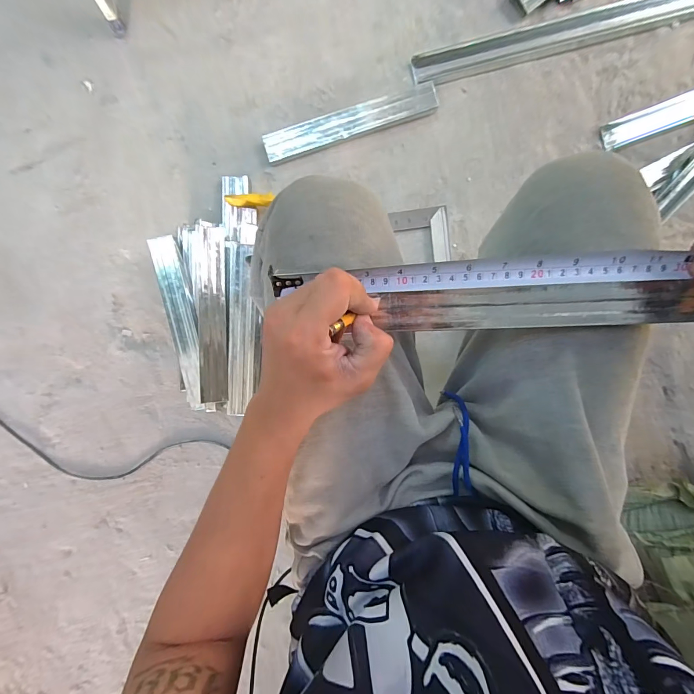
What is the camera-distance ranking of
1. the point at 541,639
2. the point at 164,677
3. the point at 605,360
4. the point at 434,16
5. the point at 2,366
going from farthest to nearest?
the point at 2,366 → the point at 434,16 → the point at 605,360 → the point at 164,677 → the point at 541,639

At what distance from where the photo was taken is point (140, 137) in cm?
69.4

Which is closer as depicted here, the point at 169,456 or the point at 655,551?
the point at 655,551

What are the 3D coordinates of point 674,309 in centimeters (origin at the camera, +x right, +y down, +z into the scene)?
(24.8, -2.8, 26.8)

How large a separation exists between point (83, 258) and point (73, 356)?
20.7 centimetres

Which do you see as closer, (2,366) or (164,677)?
(164,677)

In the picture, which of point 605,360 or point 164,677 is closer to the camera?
point 164,677

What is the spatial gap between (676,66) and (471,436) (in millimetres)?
825

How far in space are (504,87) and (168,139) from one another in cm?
64.9

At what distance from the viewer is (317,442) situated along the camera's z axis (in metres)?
0.331

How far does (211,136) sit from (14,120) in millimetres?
396

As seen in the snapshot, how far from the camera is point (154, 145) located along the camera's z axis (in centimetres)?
69.7

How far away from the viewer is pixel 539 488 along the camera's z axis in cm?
32.7

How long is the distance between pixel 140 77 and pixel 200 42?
0.133 metres

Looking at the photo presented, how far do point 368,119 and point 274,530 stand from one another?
69.2cm

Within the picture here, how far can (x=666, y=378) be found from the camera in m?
0.694

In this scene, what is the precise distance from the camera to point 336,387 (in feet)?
0.792

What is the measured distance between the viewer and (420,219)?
2.269ft

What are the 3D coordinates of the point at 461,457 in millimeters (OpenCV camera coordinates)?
(110, 106, 338)

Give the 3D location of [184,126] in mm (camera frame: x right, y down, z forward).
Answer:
(-321, -435, 697)

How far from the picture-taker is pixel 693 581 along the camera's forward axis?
0.529m

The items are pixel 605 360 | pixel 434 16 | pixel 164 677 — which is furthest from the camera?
pixel 434 16

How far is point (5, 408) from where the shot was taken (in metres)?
0.779
